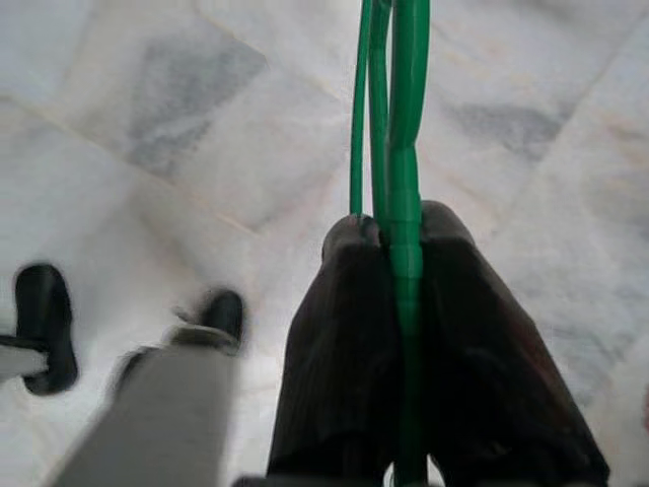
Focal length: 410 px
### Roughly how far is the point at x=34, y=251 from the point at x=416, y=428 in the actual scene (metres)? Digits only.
0.695

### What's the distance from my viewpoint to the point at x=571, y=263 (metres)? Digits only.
0.692

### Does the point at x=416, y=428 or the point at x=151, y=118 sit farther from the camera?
point at x=151, y=118

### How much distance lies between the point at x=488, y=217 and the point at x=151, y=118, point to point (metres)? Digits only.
0.550

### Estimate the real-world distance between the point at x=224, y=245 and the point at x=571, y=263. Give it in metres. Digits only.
0.574

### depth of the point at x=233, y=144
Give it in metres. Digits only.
0.624

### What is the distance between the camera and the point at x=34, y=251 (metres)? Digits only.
0.600

